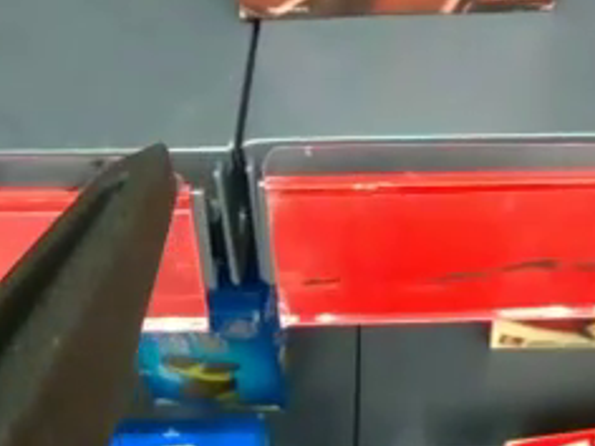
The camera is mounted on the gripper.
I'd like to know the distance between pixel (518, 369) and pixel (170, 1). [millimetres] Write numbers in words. Four hundred four millimetres
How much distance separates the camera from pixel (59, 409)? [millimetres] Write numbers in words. Eighty-nine millimetres
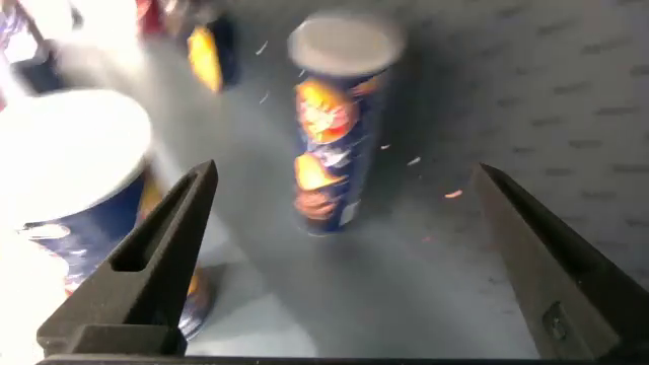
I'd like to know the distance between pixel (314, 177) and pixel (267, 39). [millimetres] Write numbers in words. Two hundred twenty millimetres
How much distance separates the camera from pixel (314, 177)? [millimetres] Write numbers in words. Three hundred one millimetres
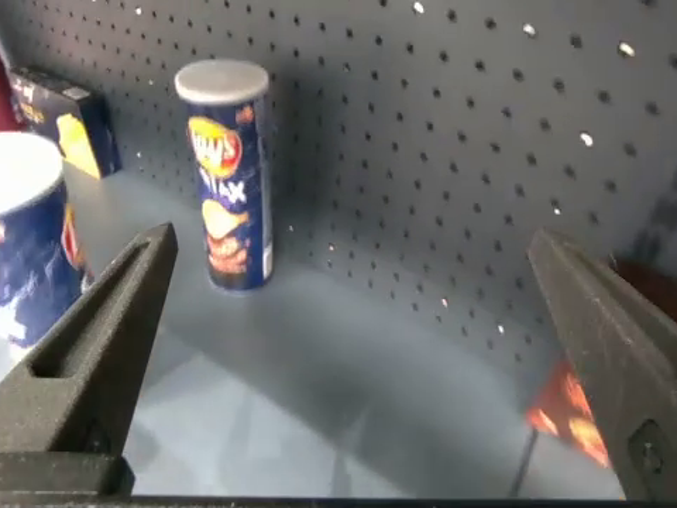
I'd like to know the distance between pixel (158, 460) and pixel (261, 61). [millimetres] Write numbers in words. Three hundred forty-two millimetres
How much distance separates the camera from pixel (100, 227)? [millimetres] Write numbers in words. Five hundred forty-three millimetres
